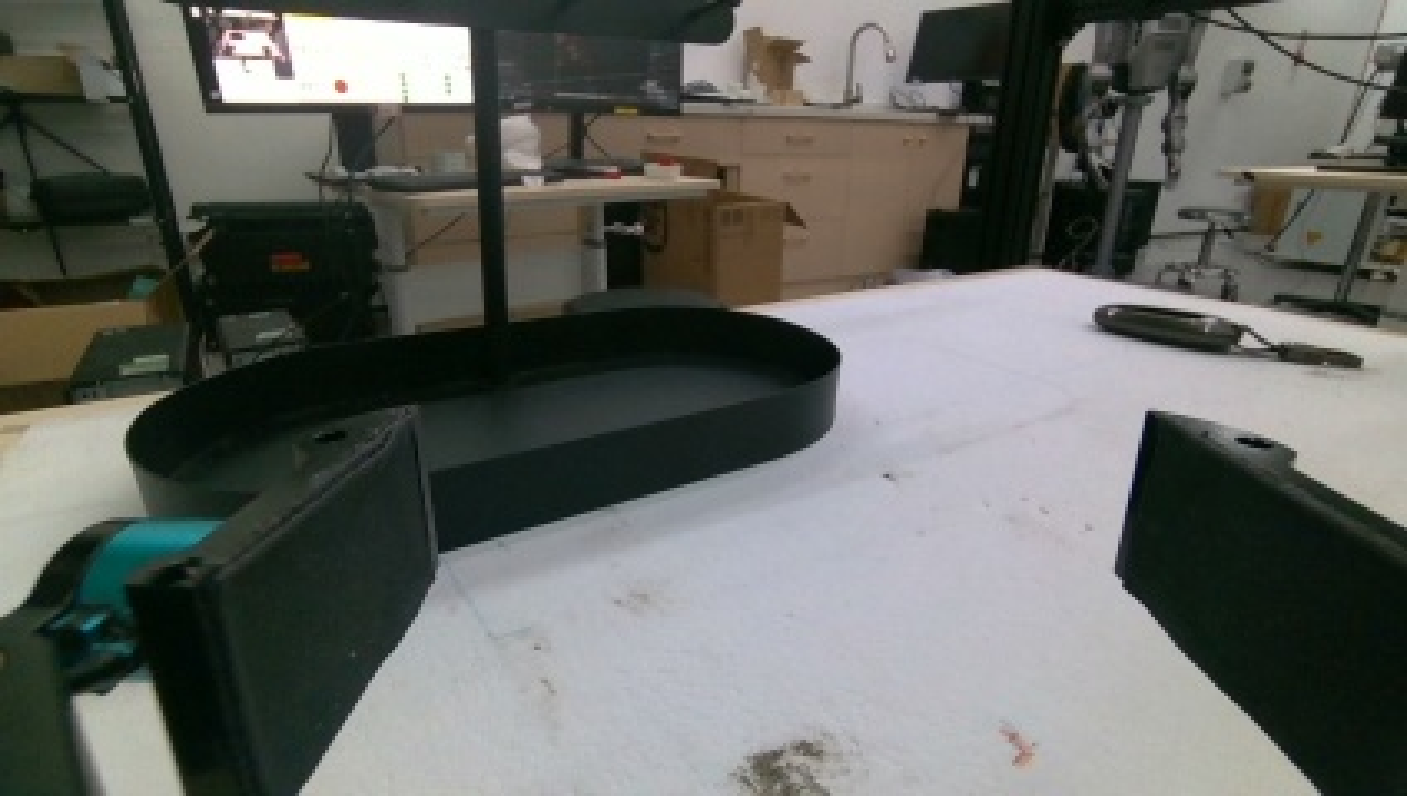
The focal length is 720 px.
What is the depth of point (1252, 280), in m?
3.780
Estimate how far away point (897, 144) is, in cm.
323.2
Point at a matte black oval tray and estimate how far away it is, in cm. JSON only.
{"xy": [589, 409], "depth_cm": 36.1}
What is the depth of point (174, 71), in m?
2.341
